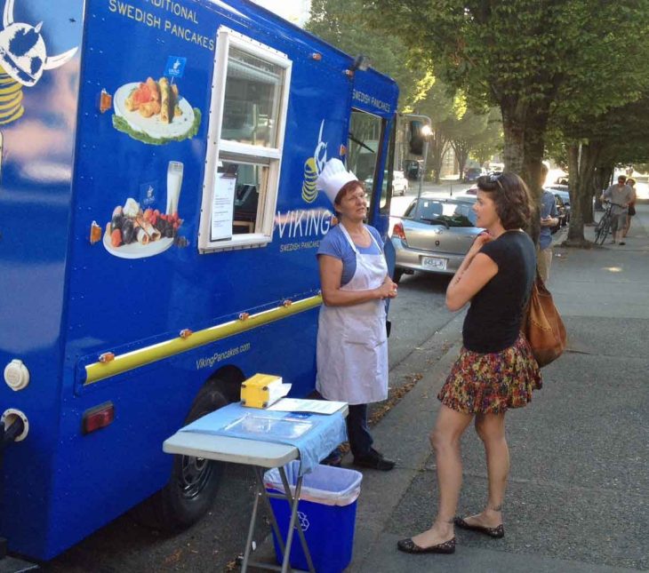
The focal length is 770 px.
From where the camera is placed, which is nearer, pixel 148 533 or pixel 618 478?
pixel 148 533

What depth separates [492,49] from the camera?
10719mm

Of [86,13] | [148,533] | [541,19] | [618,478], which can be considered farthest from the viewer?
[541,19]

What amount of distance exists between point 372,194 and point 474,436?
7.41ft

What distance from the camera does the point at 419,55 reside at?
41.7ft

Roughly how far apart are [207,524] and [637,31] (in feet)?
31.6

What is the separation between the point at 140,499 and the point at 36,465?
68 centimetres

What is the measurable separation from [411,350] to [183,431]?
6.22m

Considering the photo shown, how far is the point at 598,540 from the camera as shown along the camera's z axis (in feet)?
13.4

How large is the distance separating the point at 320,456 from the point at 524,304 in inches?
54.8

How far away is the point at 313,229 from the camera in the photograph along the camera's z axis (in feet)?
16.9

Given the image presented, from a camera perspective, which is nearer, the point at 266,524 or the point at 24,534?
the point at 24,534

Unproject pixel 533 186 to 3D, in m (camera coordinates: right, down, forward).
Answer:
(3.16, -1.52, 11.62)

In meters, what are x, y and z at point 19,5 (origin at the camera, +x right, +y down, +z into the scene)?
(-1.14, -1.05, 2.88)

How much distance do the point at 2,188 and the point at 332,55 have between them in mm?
2719

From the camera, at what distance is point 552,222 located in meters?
9.61

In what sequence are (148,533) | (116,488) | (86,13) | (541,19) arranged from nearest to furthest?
(86,13), (116,488), (148,533), (541,19)

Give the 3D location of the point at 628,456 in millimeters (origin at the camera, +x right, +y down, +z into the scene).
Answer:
(2128, 1187, 5375)

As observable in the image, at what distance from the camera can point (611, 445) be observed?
5.60 metres

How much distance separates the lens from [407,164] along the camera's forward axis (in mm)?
7781

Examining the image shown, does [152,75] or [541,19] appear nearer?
[152,75]

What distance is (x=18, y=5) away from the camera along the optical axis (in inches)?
114

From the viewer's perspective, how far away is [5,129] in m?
2.96
